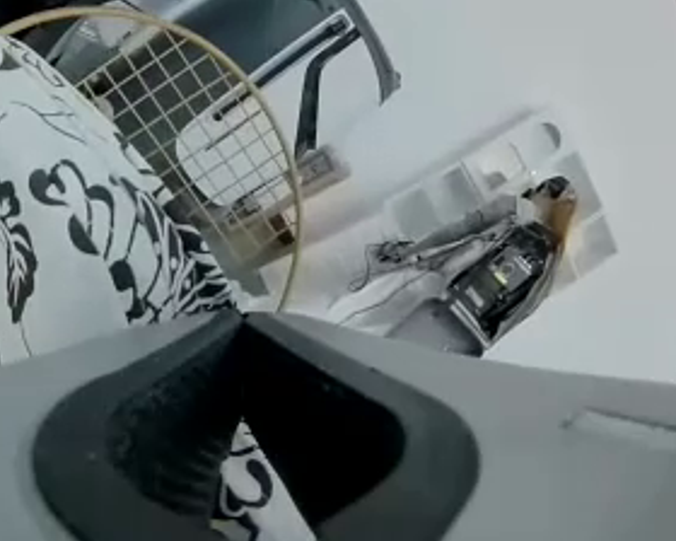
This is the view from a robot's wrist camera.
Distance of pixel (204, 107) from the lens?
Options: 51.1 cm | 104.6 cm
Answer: 104.6 cm
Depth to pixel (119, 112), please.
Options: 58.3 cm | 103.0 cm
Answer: 103.0 cm
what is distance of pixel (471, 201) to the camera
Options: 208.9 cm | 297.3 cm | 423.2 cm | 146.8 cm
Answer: 208.9 cm
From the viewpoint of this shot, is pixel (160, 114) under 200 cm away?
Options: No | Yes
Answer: Yes
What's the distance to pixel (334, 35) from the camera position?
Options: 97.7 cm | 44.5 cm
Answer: 97.7 cm
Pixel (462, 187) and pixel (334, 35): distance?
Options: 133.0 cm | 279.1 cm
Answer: 133.0 cm
